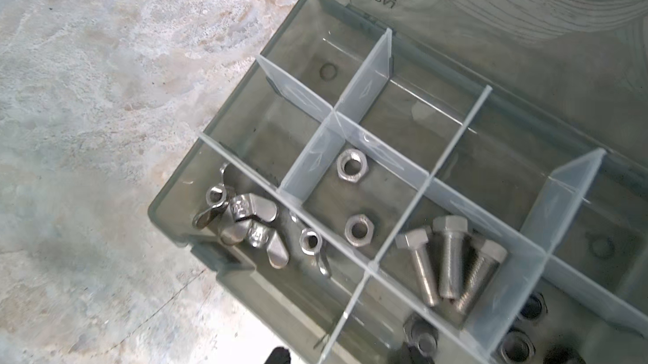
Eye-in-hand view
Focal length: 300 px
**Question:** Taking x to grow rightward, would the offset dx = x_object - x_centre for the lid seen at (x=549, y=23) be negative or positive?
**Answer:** positive

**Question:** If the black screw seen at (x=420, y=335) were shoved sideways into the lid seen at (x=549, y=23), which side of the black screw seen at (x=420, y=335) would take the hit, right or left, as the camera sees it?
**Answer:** right

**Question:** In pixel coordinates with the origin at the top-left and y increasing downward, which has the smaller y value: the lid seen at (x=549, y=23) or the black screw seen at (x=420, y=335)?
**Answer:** the lid

